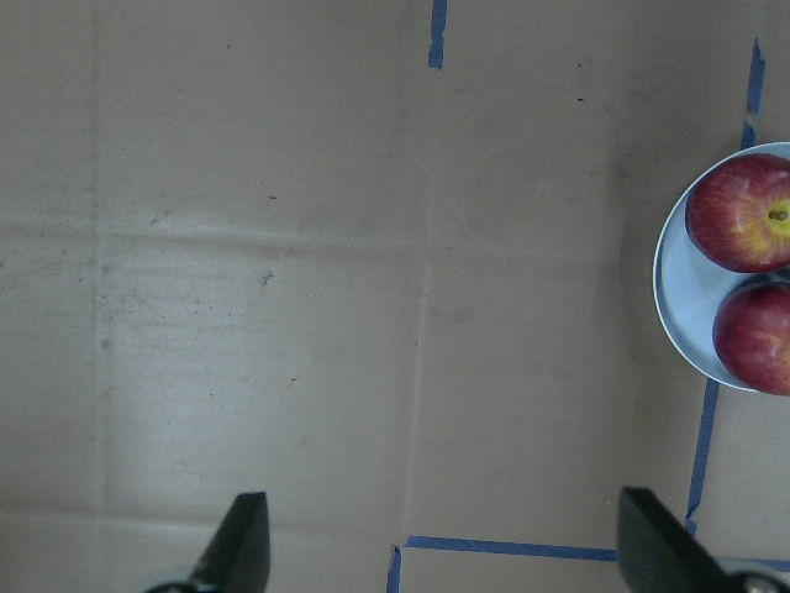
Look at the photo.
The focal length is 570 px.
To bring the tool in line with the apple at 738,204, nudge it right.
Seen from the wrist camera, the apple at 738,204 sits off the gripper axis vertically, at 9.6 cm up.
The forward offset of the apple at 738,204 from the gripper's fingertips along the approach axis is 21.5 cm.
